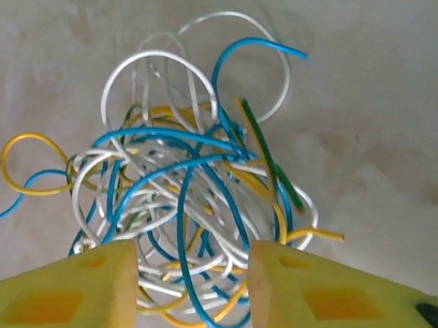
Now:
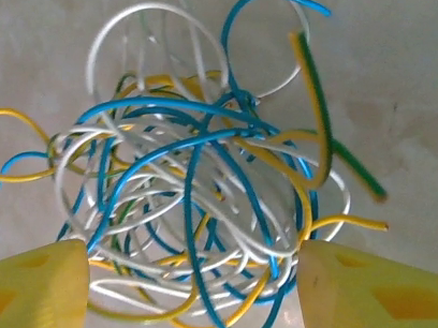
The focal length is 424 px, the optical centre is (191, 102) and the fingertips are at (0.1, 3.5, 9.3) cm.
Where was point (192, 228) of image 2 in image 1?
[183, 236]
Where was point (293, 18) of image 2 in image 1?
[276, 60]
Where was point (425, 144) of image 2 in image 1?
[381, 168]
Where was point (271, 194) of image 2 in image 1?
[254, 210]
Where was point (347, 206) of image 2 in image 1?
[315, 220]
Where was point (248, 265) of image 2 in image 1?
[233, 270]
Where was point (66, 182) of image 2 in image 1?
[81, 196]
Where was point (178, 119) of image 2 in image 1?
[176, 144]
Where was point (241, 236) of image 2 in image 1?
[226, 245]
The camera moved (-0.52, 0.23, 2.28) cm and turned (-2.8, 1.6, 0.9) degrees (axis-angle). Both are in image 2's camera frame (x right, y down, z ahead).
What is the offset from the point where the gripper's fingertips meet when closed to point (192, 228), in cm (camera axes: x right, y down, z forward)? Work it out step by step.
In image 1: (183, 236)
Lens distortion: small
With the camera's turn undone = (183, 236) rotated by (2.8, -1.6, -0.9) degrees = (173, 214)
Shift in x = 173 - 192 = -19 px
Pixels from centre = 173 - 191 = -18 px
Depth = (focal length * move right - pixels from centre * move ahead) / shift = (424 * (-0.52) - (-18) * 2.28) / (-19) = (-220.48 - (-41.04)) / (-19) = -179.44 / (-19) = 9.4 cm
Right of the camera = (x - centre x) * depth / focal length = (192 - 191) * 9.4 / 424 = 0.0 cm
Down from the camera = (y - centre y) * depth / focal length = (228 - 102) * 9.4 / 424 = 2.8 cm
Offset = (right, down, depth) - fingertips = (0.0, 2.8, 9.4) - (0.1, 3.5, 9.3) = (-0.1, -0.7, 0.1) cm
Would closing now pinch that exact spot? yes
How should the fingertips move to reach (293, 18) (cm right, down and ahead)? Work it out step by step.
In image 1: (276, 60)
Lens distortion: small
With the camera's turn undone = (276, 60) rotated by (2.8, -1.6, -0.9) degrees = (263, 38)
Shift in x = 263 - 293 = -30 px
Pixels from centre = 263 - 191 = 72 px
Depth = (focal length * move right - pixels from centre * move ahead) / shift = (424 * (-0.52) - 72 * 2.28) / (-30) = (-220.48 - 164.16) / (-30) = -384.64 / (-30) = 12.8 cm
Right of the camera = (x - centre x) * depth / focal length = (293 - 191) * 12.8 / 424 = 3.1 cm
Down from the camera = (y - centre y) * depth / focal length = (18 - 102) * 12.8 / 424 = -2.5 cm
Offset = (right, down, depth) - fingertips = (3.1, -2.5, 12.8) - (0.1, 3.5, 9.3) = (3.0, -6.0, 3.5) cm
Would closing now pinch that exact spot? no
